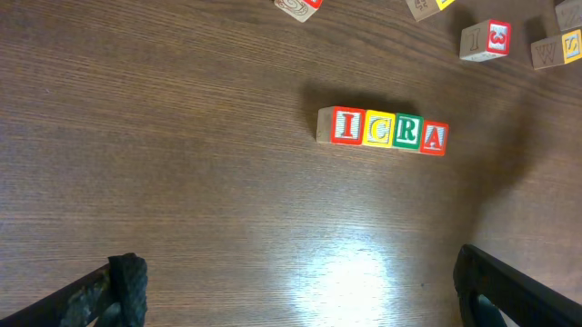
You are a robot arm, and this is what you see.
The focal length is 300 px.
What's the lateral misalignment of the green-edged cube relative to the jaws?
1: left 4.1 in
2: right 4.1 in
2
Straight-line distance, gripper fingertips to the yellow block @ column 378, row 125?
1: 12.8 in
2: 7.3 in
2
